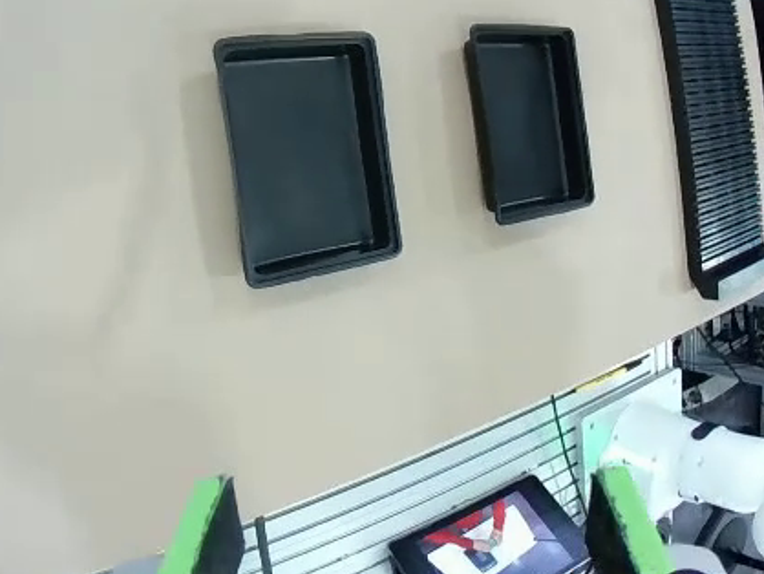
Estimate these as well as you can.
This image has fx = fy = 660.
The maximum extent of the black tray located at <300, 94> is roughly 18.9 centimetres.
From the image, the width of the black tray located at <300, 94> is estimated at 12.9 centimetres.
